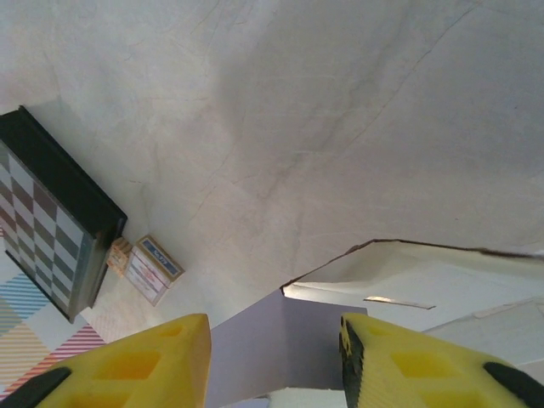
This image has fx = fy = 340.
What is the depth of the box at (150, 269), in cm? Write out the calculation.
True size ≈ 5.8 cm
Edge pixels: (131, 250), (168, 288)
Apparent size = √((168 − 131)² + (288 − 250)²) = 53 px
Depth = focal length × true size ÷ apparent size = 340 × 5.8 ÷ 53 = 37.2 cm
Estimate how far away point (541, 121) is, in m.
0.137
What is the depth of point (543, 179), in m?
0.146
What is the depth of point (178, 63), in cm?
22.5
